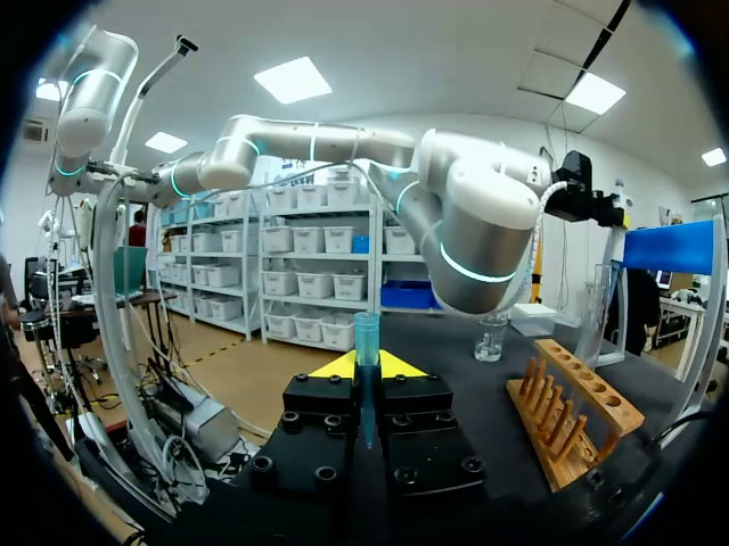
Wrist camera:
- Measured from the camera, is the point at (x=416, y=69) farther than the point at (x=294, y=345)?
= No.
- Is the point at (x=531, y=94) nearer to the point the photo was taken from than the point at (x=222, y=258)?
= Yes.
- Find the distance between the point at (x=214, y=230) and the camera. In feet, please.
= 9.6
- Is the point at (x=400, y=60) or the point at (x=221, y=162) the nearer one?
= point at (x=221, y=162)
- Estimate, in the real 3D scene, the distance from the point at (x=531, y=94) to the point at (x=222, y=258). In feet, please.
= 13.8
